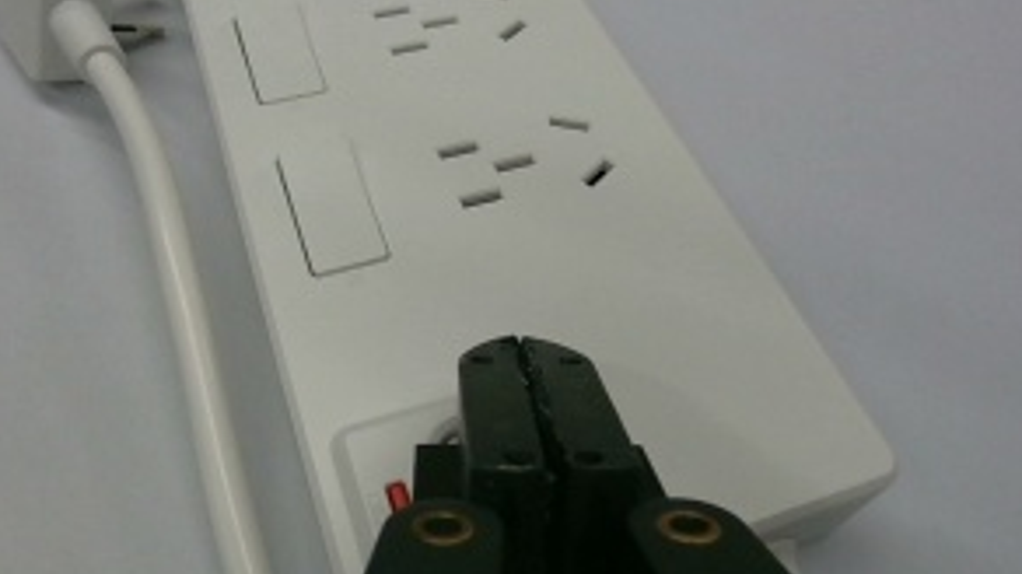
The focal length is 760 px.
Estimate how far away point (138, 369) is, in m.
0.145
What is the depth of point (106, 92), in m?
0.155
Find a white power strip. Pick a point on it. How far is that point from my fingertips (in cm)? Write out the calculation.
Where the fingertips would meet: pixel (510, 400), depth ≈ 11.2 cm
White power strip: pixel (481, 204), depth ≈ 13.6 cm
Forward = object depth - fingertip depth = 13.6 - 11.2 = 2.4 cm
Right of the fingertips ≈ -0.3 cm
Down from the fingertips ≈ -3.4 cm
Distance = sqrt(forward^2 + right^2 + down^2) = sqrt(2.4^2 + (-0.3)^2 + (-3.4)^2) = 4.2 cm
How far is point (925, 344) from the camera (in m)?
0.154
